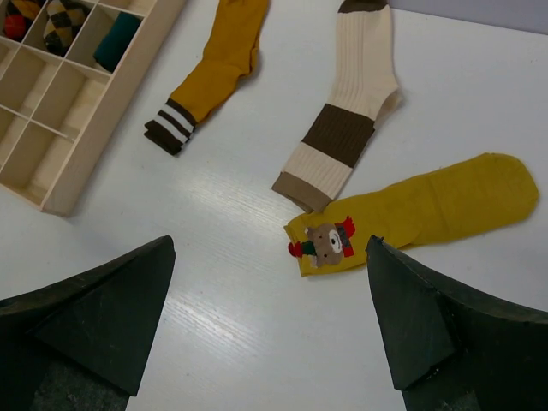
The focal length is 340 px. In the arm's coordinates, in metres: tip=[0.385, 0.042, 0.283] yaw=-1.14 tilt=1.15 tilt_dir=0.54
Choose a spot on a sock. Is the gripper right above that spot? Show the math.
Sock: pixel (485, 193)
Spot straight below the gripper: (334, 275)
Offset right in the image ≈ 0.172 m
Offset up in the image ≈ 0.087 m
Image right, in the arm's axes = (cos(yaw), sin(yaw)) = (cos(-1.14), sin(-1.14)) = (0.418, -0.909)
Image up, in the arm's axes = (-sin(yaw), cos(yaw)) = (0.909, 0.418)
Move = offset right × image right + offset up × image up = 0.172 × (0.418, -0.909) + 0.087 × (0.909, 0.418) = (0.151, -0.120) m
Target = tip + move = (0.385, 0.042) + (0.151, -0.120) = (0.536, -0.078) m
Length of the move = √(0.151² + (-0.120)²) = 0.193 m
Lined up (within 0.02 m)? 0.193 ≥ 0.02, so no
